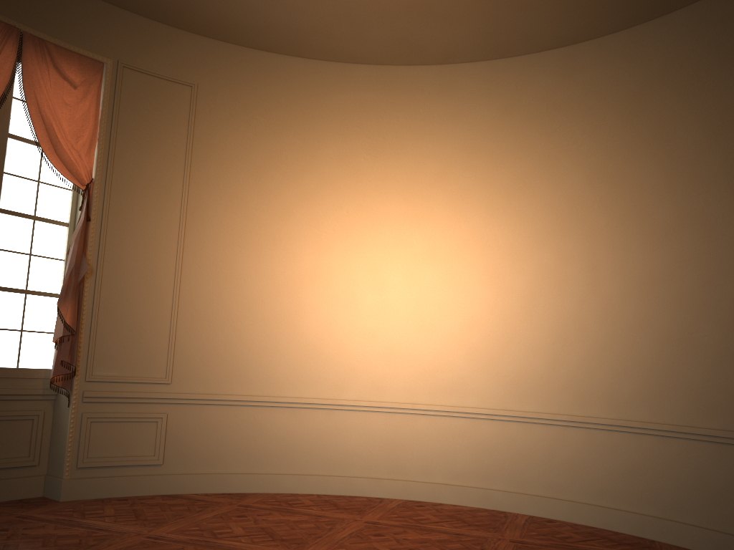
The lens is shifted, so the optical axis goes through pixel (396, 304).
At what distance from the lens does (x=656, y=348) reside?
505 centimetres

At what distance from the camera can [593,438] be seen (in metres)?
5.33

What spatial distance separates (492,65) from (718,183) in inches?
98.5

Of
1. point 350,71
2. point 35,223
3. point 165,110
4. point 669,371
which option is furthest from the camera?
point 350,71

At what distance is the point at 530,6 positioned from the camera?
208 inches

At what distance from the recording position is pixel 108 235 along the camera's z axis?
5.48 meters

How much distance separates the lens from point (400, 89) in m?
6.40

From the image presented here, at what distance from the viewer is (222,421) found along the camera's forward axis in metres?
5.87

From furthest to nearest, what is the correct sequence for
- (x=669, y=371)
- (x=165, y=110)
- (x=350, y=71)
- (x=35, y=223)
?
(x=350, y=71)
(x=165, y=110)
(x=35, y=223)
(x=669, y=371)

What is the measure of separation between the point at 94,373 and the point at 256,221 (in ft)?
6.50

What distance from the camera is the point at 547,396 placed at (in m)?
5.60

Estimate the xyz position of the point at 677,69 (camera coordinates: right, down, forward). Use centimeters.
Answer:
(229, -191, 517)

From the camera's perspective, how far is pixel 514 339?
5810 millimetres

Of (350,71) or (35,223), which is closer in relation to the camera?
(35,223)

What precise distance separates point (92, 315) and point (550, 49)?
15.6ft

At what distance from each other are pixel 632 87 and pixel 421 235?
7.46ft

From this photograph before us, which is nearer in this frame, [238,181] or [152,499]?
[152,499]

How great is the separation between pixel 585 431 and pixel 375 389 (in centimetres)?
195

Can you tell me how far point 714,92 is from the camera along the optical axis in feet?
16.1

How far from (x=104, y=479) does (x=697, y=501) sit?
4718mm

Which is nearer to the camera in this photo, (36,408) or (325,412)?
(36,408)

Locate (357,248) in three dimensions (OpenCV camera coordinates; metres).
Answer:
(-0.38, -0.55, 6.25)

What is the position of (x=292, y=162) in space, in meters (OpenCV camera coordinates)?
(-1.02, -1.40, 6.26)
